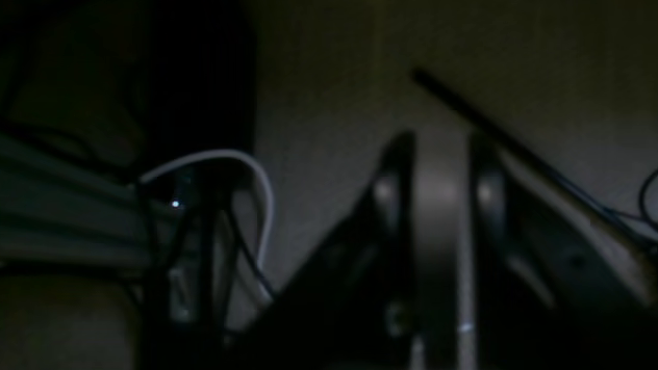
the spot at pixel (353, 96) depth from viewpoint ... 775 mm
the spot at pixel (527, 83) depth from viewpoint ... 768 mm
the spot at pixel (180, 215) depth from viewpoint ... 649 mm
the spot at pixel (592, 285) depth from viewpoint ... 70 mm
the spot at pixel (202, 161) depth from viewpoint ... 736 mm
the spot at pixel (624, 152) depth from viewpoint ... 742 mm
